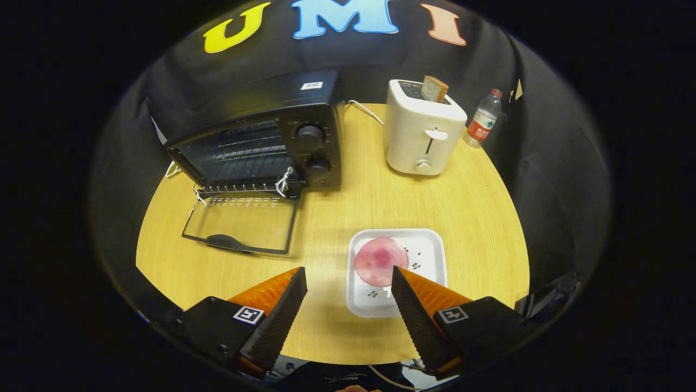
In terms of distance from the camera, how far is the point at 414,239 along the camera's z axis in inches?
10.42

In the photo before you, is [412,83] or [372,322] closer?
[372,322]

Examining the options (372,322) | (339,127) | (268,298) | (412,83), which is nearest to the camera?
(268,298)

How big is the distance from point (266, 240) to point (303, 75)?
0.378 m

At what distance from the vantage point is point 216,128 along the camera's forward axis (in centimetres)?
17.9

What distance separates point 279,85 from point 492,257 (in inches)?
21.40

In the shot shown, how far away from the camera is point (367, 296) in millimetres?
209

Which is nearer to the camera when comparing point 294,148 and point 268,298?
point 268,298

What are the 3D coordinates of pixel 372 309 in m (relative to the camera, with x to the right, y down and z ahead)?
(0.027, 0.175, 0.194)

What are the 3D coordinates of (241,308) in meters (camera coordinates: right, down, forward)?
(-0.061, 0.068, 0.060)

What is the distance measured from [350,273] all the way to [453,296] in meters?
0.170

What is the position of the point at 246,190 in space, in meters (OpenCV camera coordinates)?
(-0.204, -0.018, 0.291)

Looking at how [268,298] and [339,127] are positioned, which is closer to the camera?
[268,298]

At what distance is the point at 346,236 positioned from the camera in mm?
272

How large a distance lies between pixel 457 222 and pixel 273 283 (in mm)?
311

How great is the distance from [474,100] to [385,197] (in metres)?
0.754

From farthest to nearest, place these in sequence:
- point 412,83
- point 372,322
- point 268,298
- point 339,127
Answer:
point 412,83, point 339,127, point 372,322, point 268,298

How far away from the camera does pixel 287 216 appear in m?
0.295

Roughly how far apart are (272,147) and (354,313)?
15.49 inches

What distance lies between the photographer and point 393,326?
173mm

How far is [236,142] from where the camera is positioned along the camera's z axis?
356mm

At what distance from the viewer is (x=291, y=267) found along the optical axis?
0.236 meters

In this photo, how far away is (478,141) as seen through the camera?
41.9cm
